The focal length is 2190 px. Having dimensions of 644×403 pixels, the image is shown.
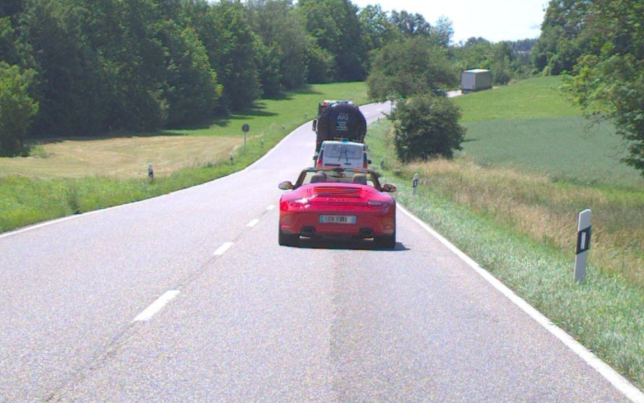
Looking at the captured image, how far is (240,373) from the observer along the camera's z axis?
15.0 meters

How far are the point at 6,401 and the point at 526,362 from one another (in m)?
4.47

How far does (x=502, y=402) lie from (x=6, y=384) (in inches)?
125

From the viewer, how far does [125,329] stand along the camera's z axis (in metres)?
18.3

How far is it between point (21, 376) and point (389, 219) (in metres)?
18.7

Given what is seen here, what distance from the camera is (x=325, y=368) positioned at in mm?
15277

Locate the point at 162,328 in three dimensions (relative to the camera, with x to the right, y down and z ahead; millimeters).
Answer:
(-1339, 1063, 18544)

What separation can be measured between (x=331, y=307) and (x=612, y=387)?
6.94 metres

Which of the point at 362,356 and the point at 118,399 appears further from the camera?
the point at 362,356

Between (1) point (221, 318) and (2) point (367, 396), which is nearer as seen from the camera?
(2) point (367, 396)

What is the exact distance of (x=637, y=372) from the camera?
50.5ft

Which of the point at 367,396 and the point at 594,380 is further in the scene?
the point at 594,380

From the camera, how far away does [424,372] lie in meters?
15.2

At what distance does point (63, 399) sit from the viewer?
1334 cm

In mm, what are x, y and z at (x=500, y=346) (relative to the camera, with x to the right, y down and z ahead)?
(1414, 1140, 17301)

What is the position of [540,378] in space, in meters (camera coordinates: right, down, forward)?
(1.49, 1.20, 14.95)

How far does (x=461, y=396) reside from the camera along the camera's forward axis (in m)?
13.7

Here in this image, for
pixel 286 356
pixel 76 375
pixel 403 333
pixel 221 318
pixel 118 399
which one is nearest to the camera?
pixel 118 399

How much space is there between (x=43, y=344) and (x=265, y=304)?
4880 millimetres

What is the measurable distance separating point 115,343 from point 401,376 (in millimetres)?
3037

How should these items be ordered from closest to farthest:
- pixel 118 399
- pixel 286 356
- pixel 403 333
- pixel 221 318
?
pixel 118 399
pixel 286 356
pixel 403 333
pixel 221 318

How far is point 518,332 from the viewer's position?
18.9 m

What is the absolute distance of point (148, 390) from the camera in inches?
544
